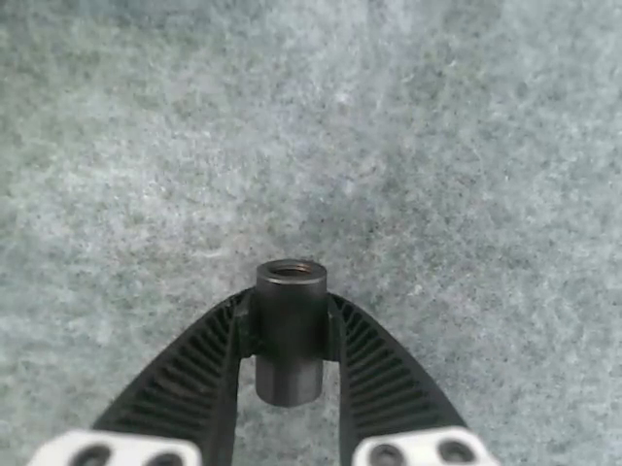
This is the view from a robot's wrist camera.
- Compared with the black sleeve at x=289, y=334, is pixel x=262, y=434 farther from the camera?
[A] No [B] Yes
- B
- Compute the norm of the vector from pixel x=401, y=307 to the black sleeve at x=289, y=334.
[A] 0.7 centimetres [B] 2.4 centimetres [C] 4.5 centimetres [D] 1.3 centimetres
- C
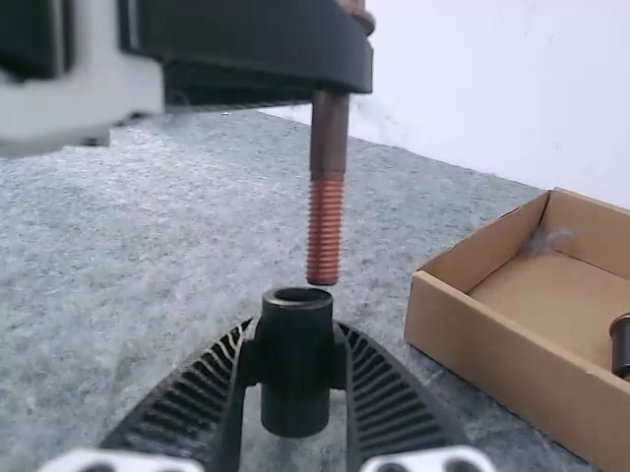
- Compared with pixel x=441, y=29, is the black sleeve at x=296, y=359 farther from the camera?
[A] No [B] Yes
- A
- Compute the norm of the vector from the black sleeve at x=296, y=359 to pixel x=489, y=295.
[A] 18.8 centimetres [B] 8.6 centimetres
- A
